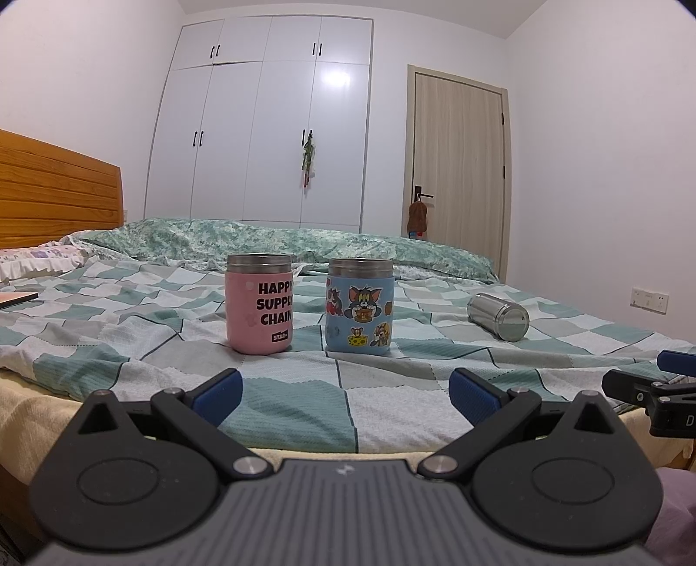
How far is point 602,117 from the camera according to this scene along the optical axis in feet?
4.12

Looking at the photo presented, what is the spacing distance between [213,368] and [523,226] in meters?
2.55

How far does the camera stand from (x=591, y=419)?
7.3cm

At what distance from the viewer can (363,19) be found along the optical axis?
6.728 ft

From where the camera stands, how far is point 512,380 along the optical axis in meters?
0.29

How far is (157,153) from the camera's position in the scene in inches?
83.19

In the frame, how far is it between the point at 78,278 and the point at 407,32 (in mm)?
2877

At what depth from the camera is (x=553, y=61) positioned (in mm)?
1573

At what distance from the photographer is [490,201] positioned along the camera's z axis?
2.38m

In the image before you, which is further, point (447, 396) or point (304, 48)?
point (304, 48)

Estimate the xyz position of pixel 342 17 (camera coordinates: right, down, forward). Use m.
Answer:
(-0.042, -2.306, 2.037)

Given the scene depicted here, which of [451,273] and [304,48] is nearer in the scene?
[451,273]

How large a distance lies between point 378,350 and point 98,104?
2.18 metres

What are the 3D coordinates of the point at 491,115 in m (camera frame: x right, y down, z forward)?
(1.212, -1.472, 2.265)

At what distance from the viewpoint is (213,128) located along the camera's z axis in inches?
83.70

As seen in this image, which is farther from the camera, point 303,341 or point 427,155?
point 427,155

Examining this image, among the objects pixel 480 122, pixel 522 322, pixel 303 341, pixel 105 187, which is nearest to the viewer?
pixel 303 341

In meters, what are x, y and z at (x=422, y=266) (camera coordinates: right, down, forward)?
(0.272, -0.086, 1.159)

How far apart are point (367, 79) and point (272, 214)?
131.1 cm

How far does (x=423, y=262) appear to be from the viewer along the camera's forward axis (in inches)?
45.77

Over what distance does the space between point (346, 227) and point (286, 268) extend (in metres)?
2.00

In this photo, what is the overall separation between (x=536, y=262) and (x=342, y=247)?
65.88 inches

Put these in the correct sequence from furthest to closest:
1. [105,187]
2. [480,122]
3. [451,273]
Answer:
[480,122]
[105,187]
[451,273]
